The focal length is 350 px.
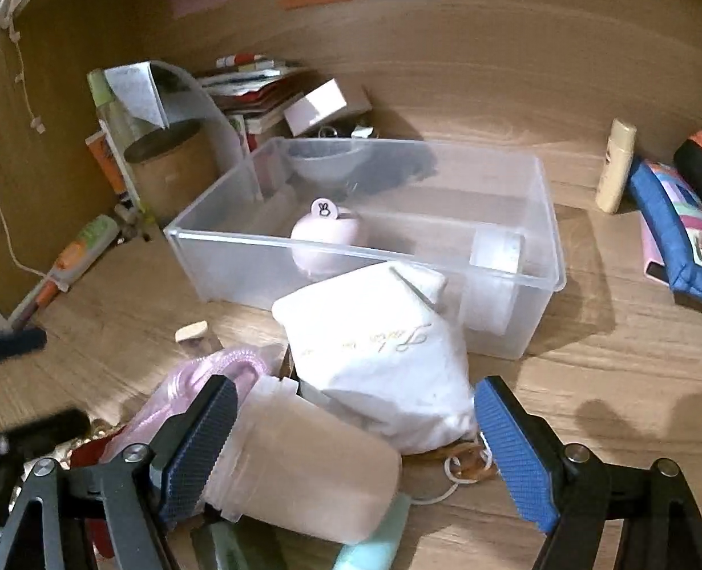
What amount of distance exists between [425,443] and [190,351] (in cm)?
15.5

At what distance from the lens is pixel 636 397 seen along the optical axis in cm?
16.6

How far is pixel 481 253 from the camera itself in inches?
7.59

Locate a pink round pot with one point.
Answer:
(330, 237)

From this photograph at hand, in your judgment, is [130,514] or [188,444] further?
[188,444]

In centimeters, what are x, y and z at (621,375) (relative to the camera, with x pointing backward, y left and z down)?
(-18.0, -18.2, 6.1)

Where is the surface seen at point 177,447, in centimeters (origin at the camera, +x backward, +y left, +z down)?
(-7.0, 4.1, 3.8)

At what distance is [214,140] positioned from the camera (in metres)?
0.35

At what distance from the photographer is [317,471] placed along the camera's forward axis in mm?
116

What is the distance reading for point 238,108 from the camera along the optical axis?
32.4cm

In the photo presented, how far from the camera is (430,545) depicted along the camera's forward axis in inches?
5.35

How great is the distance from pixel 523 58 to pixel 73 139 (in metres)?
0.56

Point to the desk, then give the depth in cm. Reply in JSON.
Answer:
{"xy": [617, 396], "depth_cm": 17.1}

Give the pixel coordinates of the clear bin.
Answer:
[525,253]

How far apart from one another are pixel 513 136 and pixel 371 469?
371mm

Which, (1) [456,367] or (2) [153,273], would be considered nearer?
(1) [456,367]

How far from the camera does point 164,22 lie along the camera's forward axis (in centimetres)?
35.9

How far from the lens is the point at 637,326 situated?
0.20 metres

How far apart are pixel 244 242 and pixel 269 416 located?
0.12 meters

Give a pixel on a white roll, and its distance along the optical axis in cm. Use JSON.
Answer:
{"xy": [495, 282], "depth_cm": 16.6}

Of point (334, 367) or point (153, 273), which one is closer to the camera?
point (334, 367)
